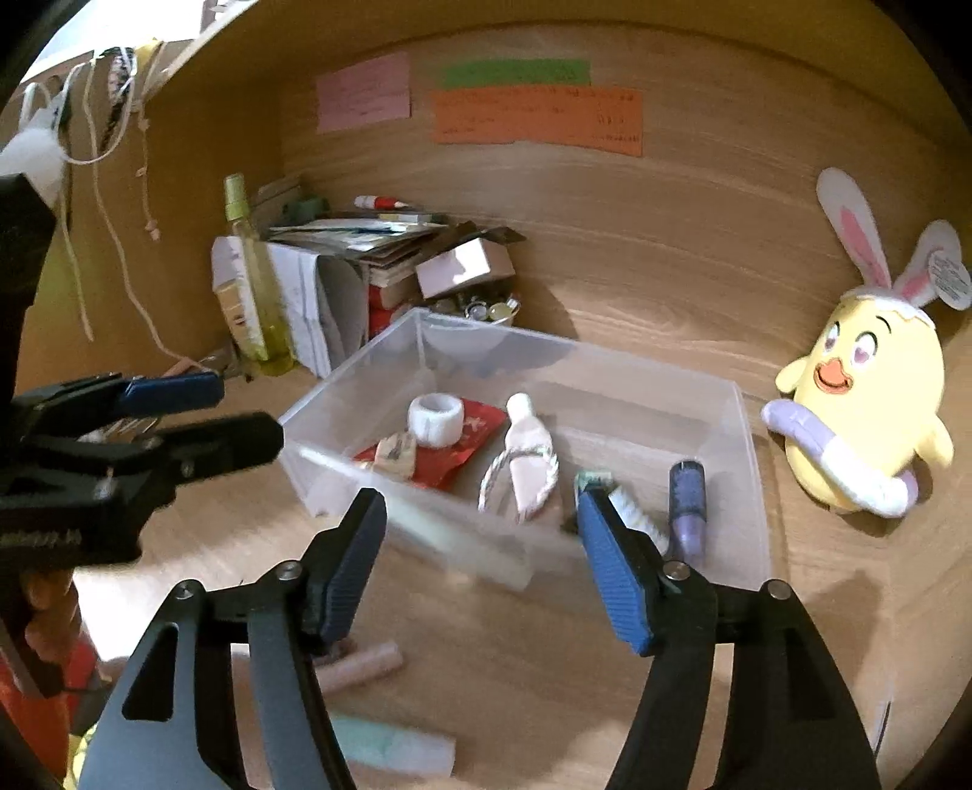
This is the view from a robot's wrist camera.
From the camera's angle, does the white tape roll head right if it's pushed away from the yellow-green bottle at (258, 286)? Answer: Yes.
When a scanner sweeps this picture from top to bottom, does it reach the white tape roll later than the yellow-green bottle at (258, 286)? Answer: Yes.
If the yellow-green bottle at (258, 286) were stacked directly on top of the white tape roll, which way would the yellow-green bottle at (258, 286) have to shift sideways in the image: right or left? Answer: Right.
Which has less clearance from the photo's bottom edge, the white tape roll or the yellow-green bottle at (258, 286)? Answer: The white tape roll.
